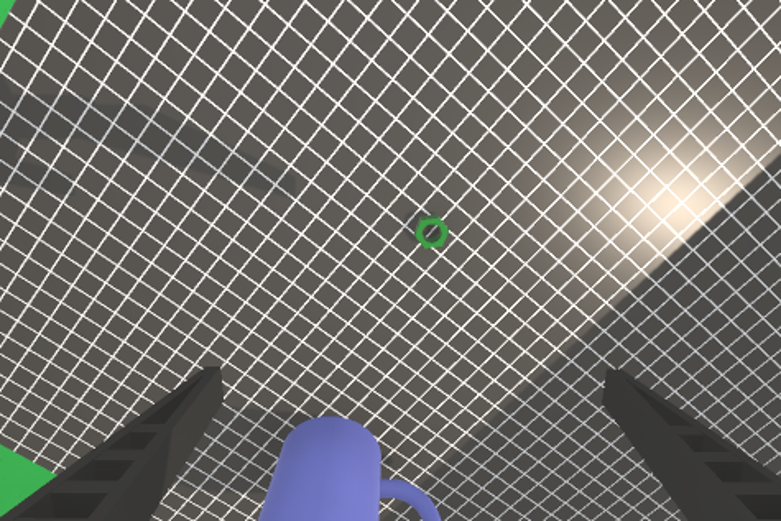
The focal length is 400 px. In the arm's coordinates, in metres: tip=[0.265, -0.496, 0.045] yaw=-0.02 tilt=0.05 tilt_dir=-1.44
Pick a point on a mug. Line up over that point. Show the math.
Mug: at (334, 485)
Where the gripper would land: (403, 239)
Offset right in the image ≈ -0.035 m
Offset up in the image ≈ -0.121 m
Image right, in the arm's axes = (cos(yaw), sin(yaw)) = (cos(-0.02), sin(-0.02)) = (1.000, -0.020)
Image up, in the arm's axes = (-sin(yaw), cos(yaw)) = (0.020, 1.000)
Move = offset right × image right + offset up × image up = -0.035 × (1.000, -0.020) + (-0.121) × (0.020, 1.000) = (-0.037, -0.120) m
Target = tip + move = (0.265, -0.496) + (-0.037, -0.120) = (0.228, -0.616) m
Distance to move = √((-0.037)² + (-0.120)²) = 0.126 m
Lined up already (within 0.02 m)? 0.126 ≥ 0.02, so no
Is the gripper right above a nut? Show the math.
Nut: at (434, 240)
Where the gripper would land: (403, 239)
Offset right in the image ≈ 0.017 m
Offset up in the image ≈ 0.002 m
Image right, in the arm's axes = (cos(yaw), sin(yaw)) = (cos(-0.02), sin(-0.02)) = (1.000, -0.020)
Image up, in the arm's axes = (-sin(yaw), cos(yaw)) = (0.020, 1.000)
Move = offset right × image right + offset up × image up = 0.017 × (1.000, -0.020) + 0.002 × (0.020, 1.000) = (0.017, 0.002) m
Target = tip + move = (0.265, -0.496) + (0.017, 0.002) = (0.282, -0.494) m
Distance to move = √(0.017² + 0.002²) = 0.017 m
Lined up (within 0.02 m)? 0.017 < 0.02, so yes
